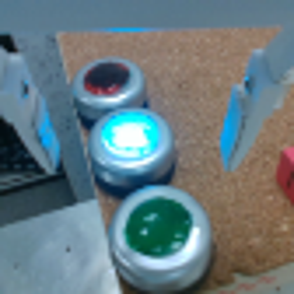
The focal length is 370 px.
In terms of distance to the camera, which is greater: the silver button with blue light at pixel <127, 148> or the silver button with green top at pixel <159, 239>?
That would be the silver button with blue light.
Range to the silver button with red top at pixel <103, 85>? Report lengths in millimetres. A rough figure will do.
The camera is 321 mm from the silver button with red top at pixel <103, 85>.
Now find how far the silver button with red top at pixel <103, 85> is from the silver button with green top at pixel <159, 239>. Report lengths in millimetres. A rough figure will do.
Estimated: 154 mm.
